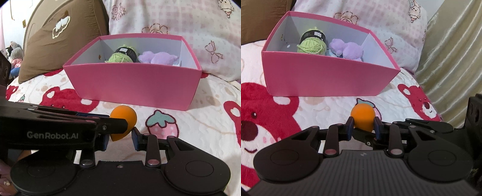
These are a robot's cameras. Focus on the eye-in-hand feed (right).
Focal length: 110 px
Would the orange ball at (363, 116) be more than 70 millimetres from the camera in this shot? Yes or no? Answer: yes
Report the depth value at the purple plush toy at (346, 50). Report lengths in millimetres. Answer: Somewhere near 297 millimetres.
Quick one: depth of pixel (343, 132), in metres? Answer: Roughly 0.098 metres.
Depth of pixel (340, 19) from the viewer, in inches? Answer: Looks like 12.4 inches.
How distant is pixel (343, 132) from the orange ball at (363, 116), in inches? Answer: They're about 2.3 inches apart.
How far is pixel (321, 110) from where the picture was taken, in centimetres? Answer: The camera is 21.7 centimetres from pixel (321, 110).
